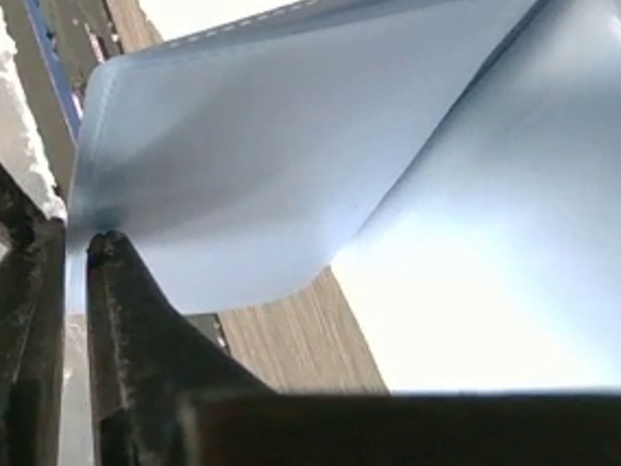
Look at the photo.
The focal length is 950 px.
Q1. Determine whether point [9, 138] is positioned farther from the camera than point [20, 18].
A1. Yes

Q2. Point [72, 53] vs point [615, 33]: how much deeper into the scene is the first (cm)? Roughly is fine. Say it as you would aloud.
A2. Nineteen centimetres

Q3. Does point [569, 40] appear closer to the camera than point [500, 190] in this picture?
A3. Yes

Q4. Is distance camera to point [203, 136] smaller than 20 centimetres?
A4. Yes

